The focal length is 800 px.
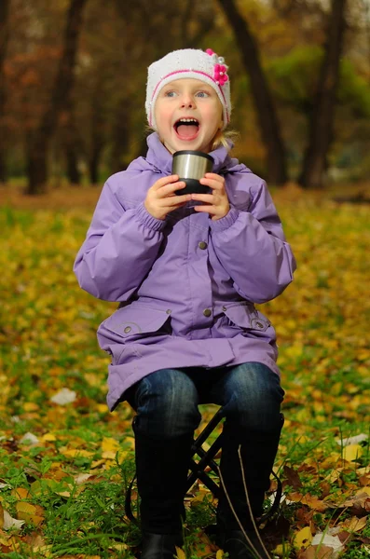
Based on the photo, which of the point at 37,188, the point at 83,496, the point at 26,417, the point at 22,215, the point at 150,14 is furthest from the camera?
the point at 150,14

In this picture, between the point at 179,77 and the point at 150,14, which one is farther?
the point at 150,14

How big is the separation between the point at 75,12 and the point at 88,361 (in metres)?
12.2

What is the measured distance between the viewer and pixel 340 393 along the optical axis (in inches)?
200

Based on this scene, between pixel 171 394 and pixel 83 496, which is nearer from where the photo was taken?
pixel 171 394

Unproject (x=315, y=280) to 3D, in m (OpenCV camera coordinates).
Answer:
(1.37, 0.01, 8.45)

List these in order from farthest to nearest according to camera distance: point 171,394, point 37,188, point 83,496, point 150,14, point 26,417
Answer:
point 150,14 → point 37,188 → point 26,417 → point 83,496 → point 171,394

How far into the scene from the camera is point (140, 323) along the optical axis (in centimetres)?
258

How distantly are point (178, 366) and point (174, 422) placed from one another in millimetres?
183

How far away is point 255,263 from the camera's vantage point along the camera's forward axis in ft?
8.48

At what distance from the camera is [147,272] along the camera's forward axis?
2.67m

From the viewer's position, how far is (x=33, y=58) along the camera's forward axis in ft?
79.4

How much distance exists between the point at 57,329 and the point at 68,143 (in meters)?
22.8

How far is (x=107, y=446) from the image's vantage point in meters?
3.76

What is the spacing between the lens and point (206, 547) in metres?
2.64

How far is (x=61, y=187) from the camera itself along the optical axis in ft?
67.1

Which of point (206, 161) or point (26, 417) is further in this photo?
point (26, 417)

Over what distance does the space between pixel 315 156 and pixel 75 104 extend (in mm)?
12813

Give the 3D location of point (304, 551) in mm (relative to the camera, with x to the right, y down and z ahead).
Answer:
(386, 879, 2594)

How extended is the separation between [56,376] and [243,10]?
23.7 m

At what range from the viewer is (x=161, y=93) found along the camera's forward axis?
9.09 feet

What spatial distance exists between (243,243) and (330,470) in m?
1.22

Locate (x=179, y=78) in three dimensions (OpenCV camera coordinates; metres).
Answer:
(-0.02, -0.69, 2.75)
